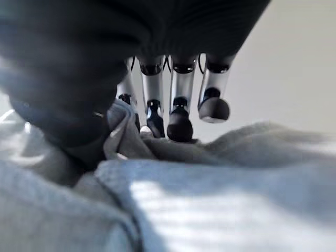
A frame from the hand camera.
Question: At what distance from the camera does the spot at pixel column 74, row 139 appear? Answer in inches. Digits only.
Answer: 3.1

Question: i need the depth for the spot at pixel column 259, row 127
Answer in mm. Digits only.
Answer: 83

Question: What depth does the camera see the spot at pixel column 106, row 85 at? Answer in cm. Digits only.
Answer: 6.6

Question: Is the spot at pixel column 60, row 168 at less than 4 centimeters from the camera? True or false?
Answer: false

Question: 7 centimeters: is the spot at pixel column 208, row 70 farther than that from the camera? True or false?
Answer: true

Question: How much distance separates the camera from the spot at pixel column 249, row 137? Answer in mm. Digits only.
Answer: 80

